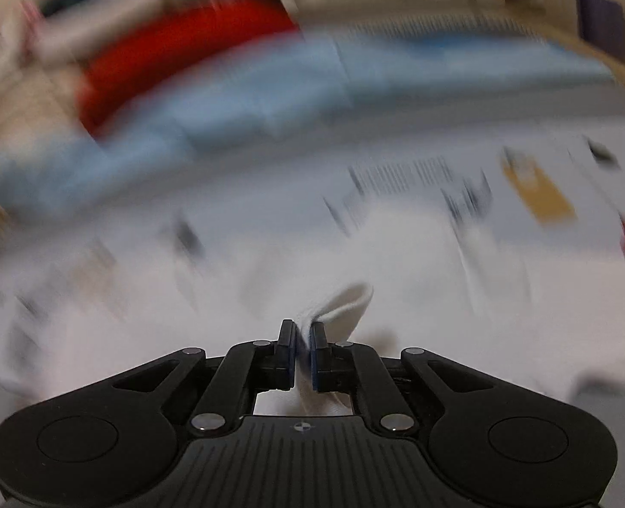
- Find the distance between the white garment seen at (392,258) and the camera. Answer in millimeters. Tell me briefly.
- Close to 302 mm.
- How far off is the surface at (264,139) from the white garment seen at (392,258)? Answer in millimeters. Tell me briefly.
- Close to 356 mm.
- Which would the camera see as farther away: the surface at (425,343) or the surface at (46,169)? Tell me briefly.
- The surface at (46,169), by depth.
- Kindly provide the distance between the surface at (579,235) and the surface at (46,169). Answer in millimeters. Tell me briefly.
- About 1068 mm.
- In this picture, how far from the camera is the surface at (563,348)? Answer in millimeters. Tell me briefly.
- 193 mm from the camera.
- Which sits closer to the camera, the surface at (476,23) or the surface at (579,235), in this frame? Tell me briefly.
- That's the surface at (579,235).
- How far back from the lens is the surface at (264,139)? Answer in millimeters. Tell me briefly.
- Estimated at 542 mm.
